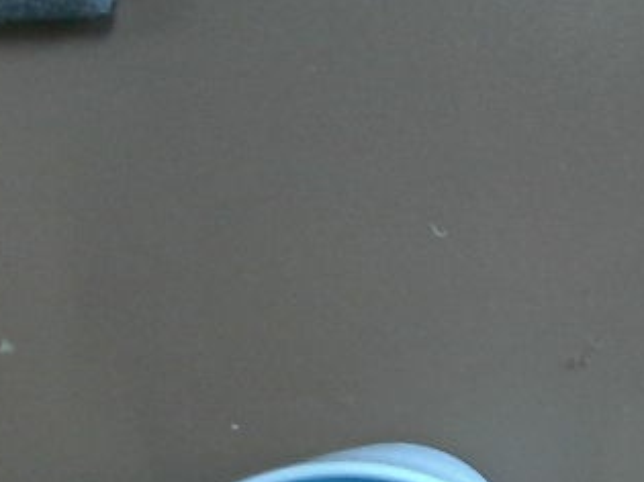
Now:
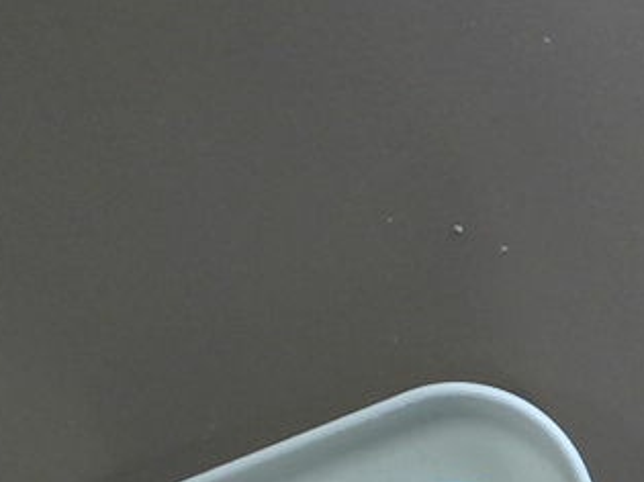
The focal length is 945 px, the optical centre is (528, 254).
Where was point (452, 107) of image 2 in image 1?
out of view
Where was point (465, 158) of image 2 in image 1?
out of view
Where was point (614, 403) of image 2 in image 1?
out of view
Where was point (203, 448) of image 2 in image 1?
out of view
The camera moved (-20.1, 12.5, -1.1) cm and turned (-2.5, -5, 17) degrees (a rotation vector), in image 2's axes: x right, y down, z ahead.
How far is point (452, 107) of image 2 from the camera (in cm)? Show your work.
In image 1: out of view, so can't triangulate
Estimated depth ≈ 24.5 cm
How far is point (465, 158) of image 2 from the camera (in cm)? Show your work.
In image 1: out of view, so can't triangulate
Estimated depth ≈ 24.5 cm
